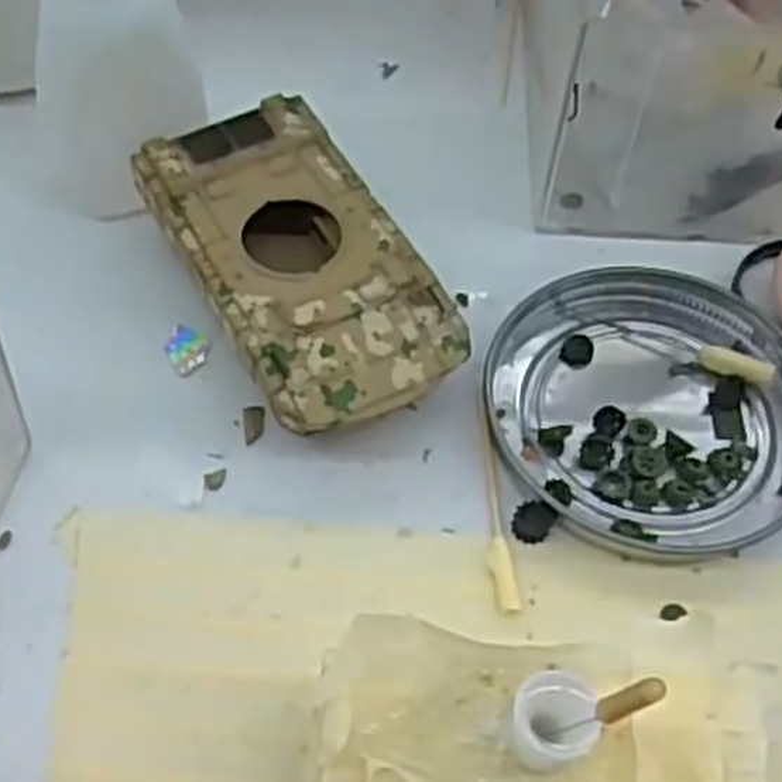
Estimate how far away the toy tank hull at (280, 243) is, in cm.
28.2
